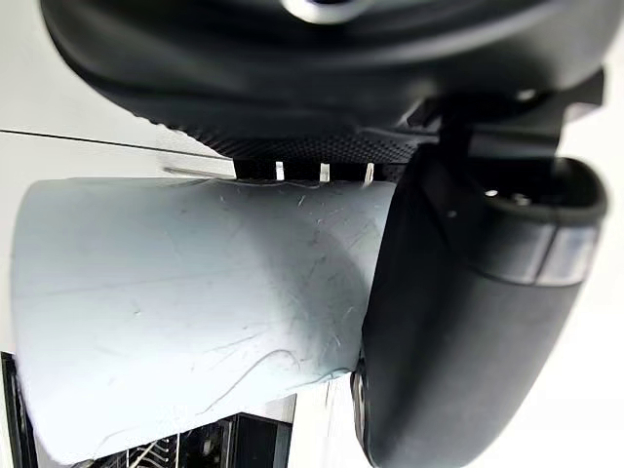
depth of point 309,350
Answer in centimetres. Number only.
7.6
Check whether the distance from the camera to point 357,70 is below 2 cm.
No.
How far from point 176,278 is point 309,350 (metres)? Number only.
0.037
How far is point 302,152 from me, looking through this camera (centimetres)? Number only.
8.0
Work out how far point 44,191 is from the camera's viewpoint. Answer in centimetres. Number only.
6.6
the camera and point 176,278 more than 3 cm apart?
Yes.
